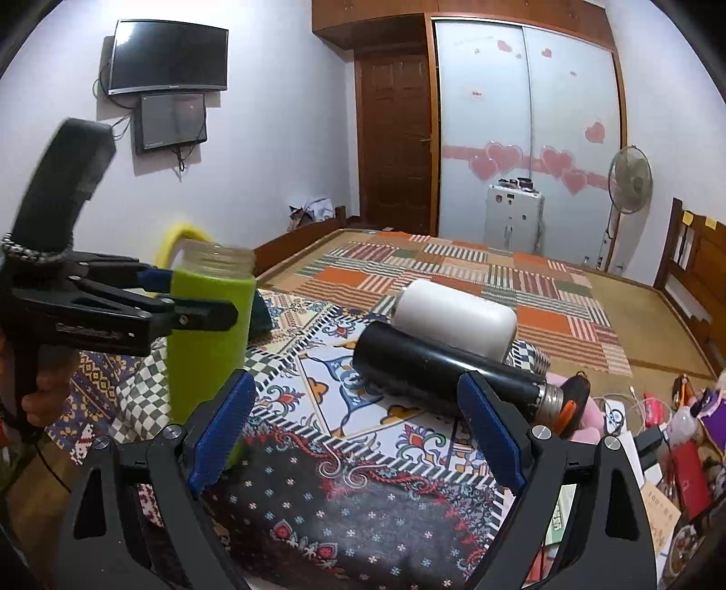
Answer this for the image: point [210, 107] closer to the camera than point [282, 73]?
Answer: yes
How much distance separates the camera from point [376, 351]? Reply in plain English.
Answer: The camera is separated from point [376, 351] by 10.6 inches.
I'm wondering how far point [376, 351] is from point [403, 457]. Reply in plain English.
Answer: Straight-line distance, point [403, 457] to point [376, 351]: 4.1 inches.
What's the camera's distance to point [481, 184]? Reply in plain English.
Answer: Along the camera's viewing axis, point [481, 184] is 71.7 inches out.
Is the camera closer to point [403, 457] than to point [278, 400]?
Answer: yes
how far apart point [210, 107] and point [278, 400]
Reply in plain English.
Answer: The Euclidean distance from point [210, 107] to point [278, 400] measures 65.0 inches.
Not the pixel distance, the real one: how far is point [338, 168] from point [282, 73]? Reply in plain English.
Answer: The real-world distance between point [338, 168] and point [282, 73] is approximately 47.0 inches.
